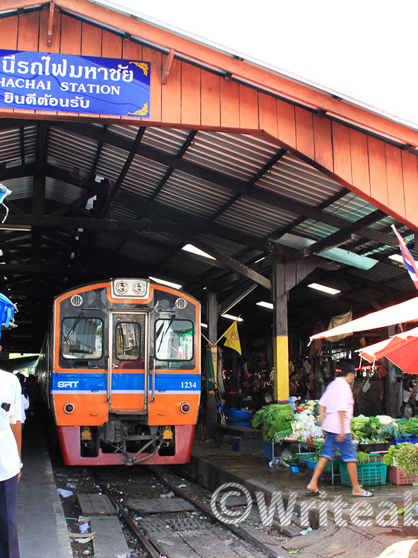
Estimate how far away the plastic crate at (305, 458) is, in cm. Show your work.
Opposite edges: (297, 458), (318, 458)
True size ≈ 28.7 cm
Apparent size = 318 - 297 = 21 px
Focal length ≈ 580 px
Depth = focal length * true size / apparent size = 580 * 28.7 / 21 = 792.7 cm
